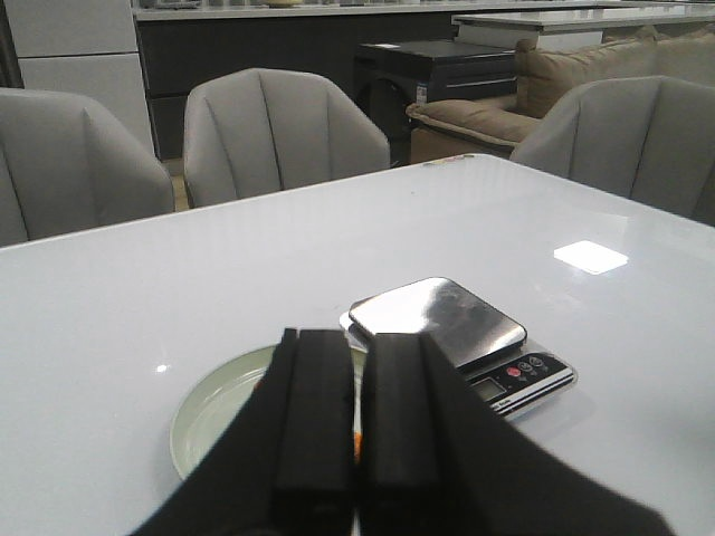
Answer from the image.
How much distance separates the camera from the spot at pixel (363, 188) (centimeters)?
The camera is 101.4 cm from the spot at pixel (363, 188).

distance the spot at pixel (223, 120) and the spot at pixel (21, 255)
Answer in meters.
Around 0.556 m.

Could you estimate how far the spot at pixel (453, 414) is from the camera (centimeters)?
Looks like 8.4 cm.

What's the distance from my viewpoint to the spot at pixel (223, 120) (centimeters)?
The camera is 121.3 cm from the spot at pixel (223, 120).

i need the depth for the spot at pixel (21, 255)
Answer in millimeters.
The depth is 770 mm.

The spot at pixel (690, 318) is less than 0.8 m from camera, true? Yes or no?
yes

